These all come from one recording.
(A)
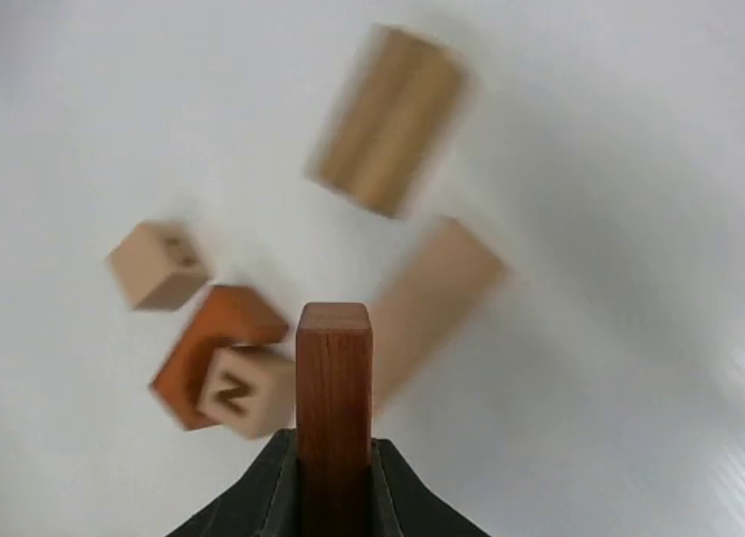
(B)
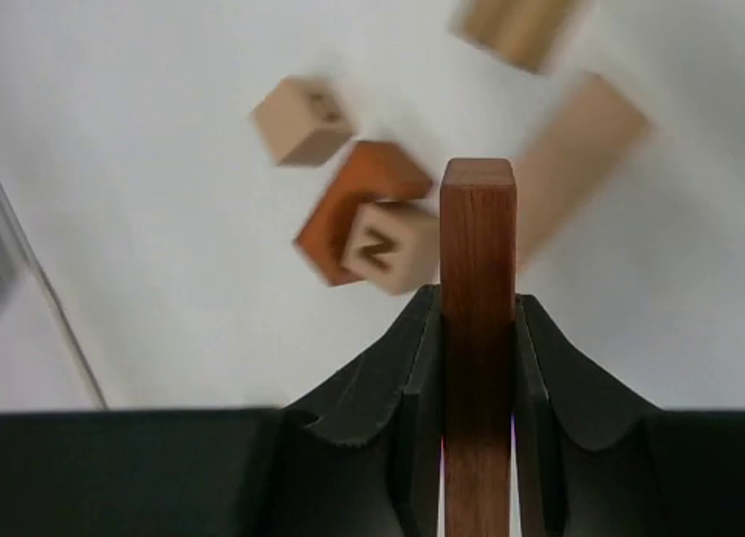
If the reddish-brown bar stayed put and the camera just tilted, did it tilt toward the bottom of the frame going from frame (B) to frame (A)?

no

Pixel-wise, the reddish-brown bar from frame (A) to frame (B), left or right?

right

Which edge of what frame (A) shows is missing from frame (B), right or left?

right

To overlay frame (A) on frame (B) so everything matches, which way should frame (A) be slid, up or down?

up

